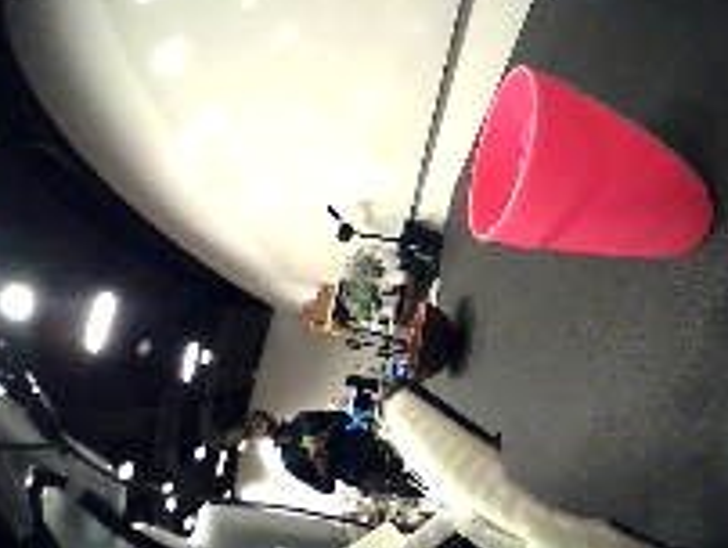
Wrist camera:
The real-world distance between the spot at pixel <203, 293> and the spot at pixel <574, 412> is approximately 208 inches.
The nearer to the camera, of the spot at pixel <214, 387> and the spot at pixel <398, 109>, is the spot at pixel <398, 109>.
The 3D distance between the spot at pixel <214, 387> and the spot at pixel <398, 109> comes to 235 inches.
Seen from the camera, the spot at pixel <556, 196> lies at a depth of 3 inches.
